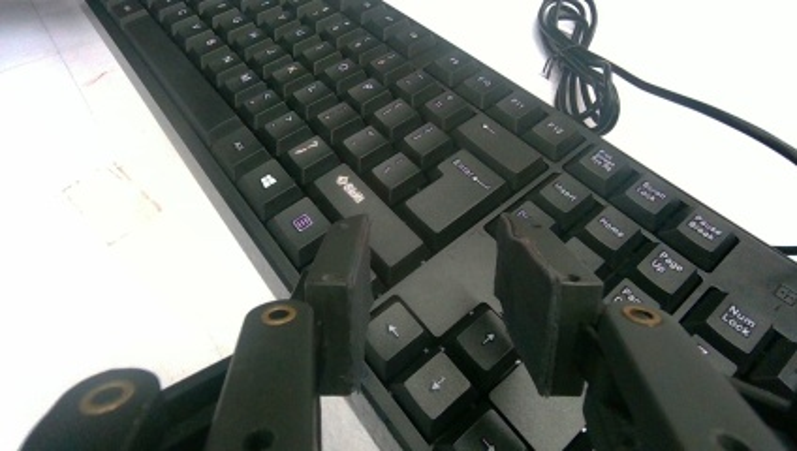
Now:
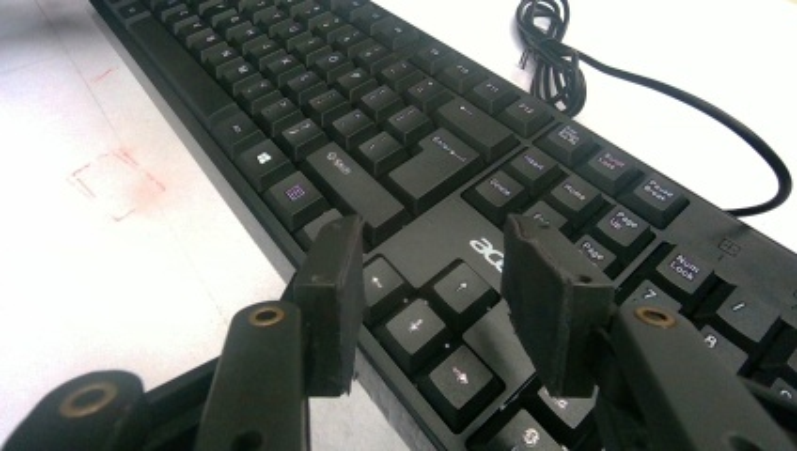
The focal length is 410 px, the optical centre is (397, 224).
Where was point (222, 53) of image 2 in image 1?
[224, 59]
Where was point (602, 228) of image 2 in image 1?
[643, 271]
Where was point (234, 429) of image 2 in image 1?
on the gripper
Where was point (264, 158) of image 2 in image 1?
[268, 181]
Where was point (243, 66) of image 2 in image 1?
[246, 74]
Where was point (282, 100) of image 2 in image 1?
[288, 114]
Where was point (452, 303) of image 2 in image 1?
[477, 357]
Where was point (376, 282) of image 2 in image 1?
[393, 331]
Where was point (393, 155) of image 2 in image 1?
[410, 180]
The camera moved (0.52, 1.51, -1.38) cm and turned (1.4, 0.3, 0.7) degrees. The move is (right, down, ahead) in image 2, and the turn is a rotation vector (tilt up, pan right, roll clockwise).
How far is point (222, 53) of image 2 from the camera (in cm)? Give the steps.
Same point in image 1: (224, 59)
Lens distortion: small
Corrected for the turn = (224, 59) rotated by (-1.4, -0.3, -0.7) degrees = (221, 72)
Parallax in y = 72 - 53 = 19 px
Pixels from centre = 72 - 224 = -152 px
Depth = (focal length * move down - pixels from centre * move ahead) / parallax = (410 * 1.51 - (-152) * (-1.38)) / 19 = (619.1 - 209.76) / 19 = 409.34 / 19 = 21.5 cm
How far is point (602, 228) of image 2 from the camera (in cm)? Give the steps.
Same point in image 1: (643, 271)
Lens distortion: small
Corrected for the turn = (643, 271) rotated by (-1.4, -0.3, -0.7) degrees = (641, 278)
Parallax in y = 278 - 228 = 50 px
Pixels from centre = 278 - 224 = 54 px
Depth = (focal length * move down - pixels from centre * move ahead) / parallax = (410 * 1.51 - 54 * (-1.38)) / 50 = (619.1 - (-74.52)) / 50 = 693.62 / 50 = 13.9 cm
